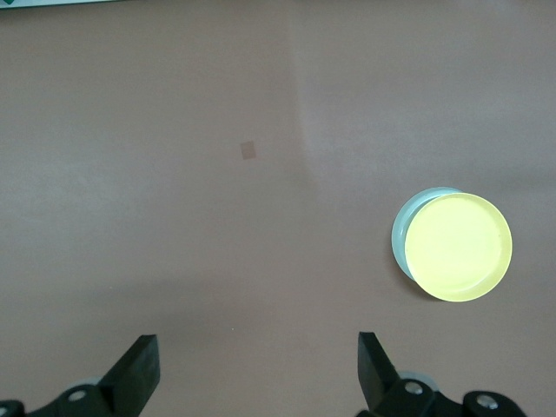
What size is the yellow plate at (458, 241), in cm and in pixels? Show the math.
True size ≈ 17.7 cm
Opposite edges: (448, 194), (469, 300)
Size in pixels = √((469 − 448)² + (300 − 194)²) = 108 px
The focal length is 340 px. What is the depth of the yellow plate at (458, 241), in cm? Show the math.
Distance from the camera = focal length × true size / size in pixels = 340 × 17.7 / 108 = 55.7 cm
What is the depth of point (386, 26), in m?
0.59
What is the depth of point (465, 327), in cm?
60.2
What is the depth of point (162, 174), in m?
0.59
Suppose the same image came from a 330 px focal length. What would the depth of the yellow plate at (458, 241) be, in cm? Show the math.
Distance from the camera = focal length × true size / size in pixels = 330 × 17.7 / 108 = 54.1 cm
